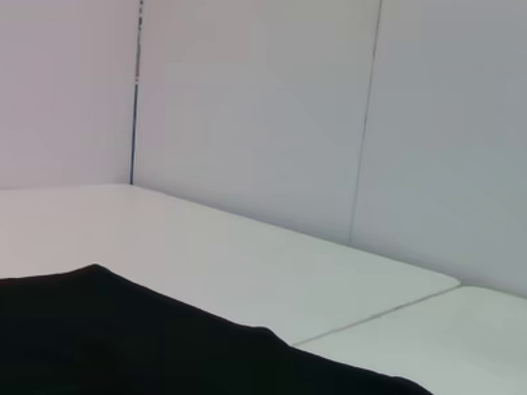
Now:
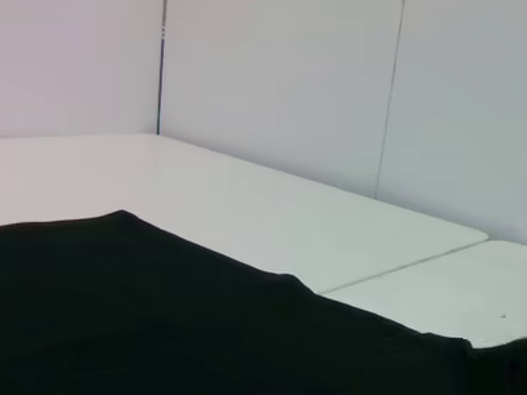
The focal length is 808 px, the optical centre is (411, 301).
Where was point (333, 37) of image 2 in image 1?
[305, 90]
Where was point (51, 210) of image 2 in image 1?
[23, 265]
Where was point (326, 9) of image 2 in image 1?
[298, 63]
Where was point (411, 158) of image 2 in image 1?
[384, 207]
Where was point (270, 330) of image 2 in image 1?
[244, 385]
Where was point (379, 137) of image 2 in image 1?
[352, 186]
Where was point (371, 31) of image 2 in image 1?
[343, 83]
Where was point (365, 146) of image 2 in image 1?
[338, 195]
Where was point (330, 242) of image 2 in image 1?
[304, 292]
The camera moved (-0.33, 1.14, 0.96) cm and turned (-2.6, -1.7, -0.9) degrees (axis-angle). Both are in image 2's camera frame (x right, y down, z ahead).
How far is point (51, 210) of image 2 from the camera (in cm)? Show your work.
Match in image 1: (23, 265)
Lens distortion: small
Without the rotation = (23, 265) rotated by (2.6, 1.7, 0.9) degrees = (52, 223)
Parallax in y = 223 − 210 = 13 px
Pixels from centre = 223 − 301 = -78 px
Depth = (focal length × move down − pixels from centre × move ahead) ÷ parallax = (808 × 1.14 − (-78) × 0.96) ÷ 13 = (921.12 − (-74.88)) ÷ 13 = 996 ÷ 13 = 76.6 cm
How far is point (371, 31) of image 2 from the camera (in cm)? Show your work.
Match in image 1: (343, 83)
Lens distortion: small
Without the rotation = (343, 83) rotated by (2.6, 1.7, 0.9) degrees = (370, 43)
Parallax in y = 43 − 31 = 12 px
Pixels from centre = 43 − 301 = -258 px
Depth = (focal length × move down − pixels from centre × move ahead) ÷ parallax = (808 × 1.14 − (-258) × 0.96) ÷ 12 = (921.12 − (-247.68)) ÷ 12 = 1168.8 ÷ 12 = 97.4 cm
